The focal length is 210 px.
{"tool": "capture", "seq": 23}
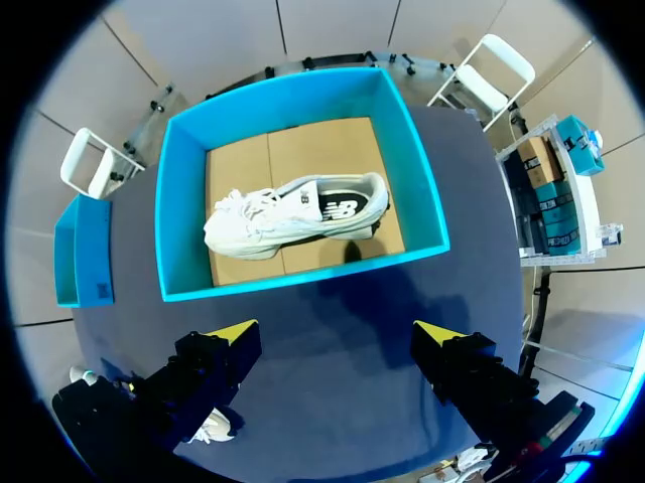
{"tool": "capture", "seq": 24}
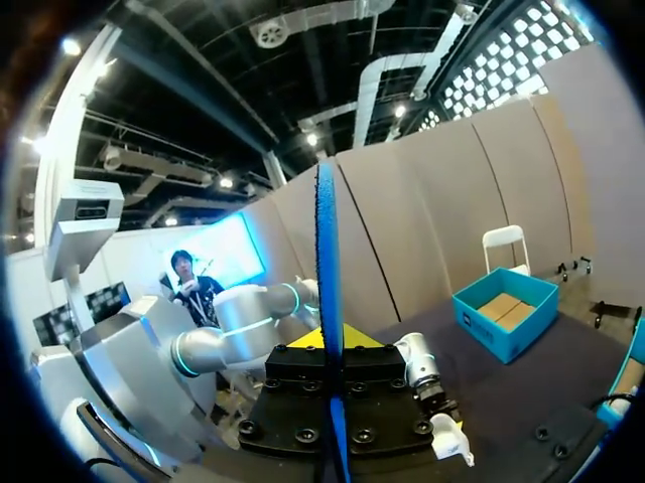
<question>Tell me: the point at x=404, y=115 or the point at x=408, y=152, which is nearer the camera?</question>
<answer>The point at x=408, y=152</answer>
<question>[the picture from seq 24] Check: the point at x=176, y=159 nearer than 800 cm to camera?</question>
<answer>Yes</answer>
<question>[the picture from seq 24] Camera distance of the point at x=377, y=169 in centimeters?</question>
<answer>~174.0 cm</answer>
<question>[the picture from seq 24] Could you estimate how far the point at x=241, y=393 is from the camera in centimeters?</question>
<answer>~139.1 cm</answer>
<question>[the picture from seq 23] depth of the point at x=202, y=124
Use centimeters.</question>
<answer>~27.3 cm</answer>
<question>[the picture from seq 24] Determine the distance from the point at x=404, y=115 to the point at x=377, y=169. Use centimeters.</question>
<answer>~533.8 cm</answer>
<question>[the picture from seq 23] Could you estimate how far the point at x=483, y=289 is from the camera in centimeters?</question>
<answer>~36.2 cm</answer>
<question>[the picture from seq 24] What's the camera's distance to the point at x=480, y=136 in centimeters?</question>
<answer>~148.5 cm</answer>
